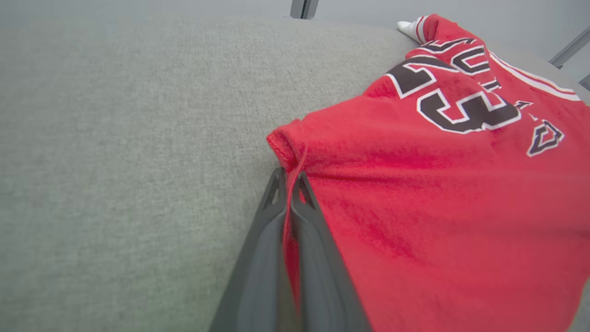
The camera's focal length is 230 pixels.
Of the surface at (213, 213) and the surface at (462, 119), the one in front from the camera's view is the surface at (213, 213).
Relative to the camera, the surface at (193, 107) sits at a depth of 0.145 m.
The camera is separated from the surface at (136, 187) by 0.109 m.
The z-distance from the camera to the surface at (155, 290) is 0.088 m.
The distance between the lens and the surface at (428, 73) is 0.174 m.
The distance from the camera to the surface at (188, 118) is 0.138 m.
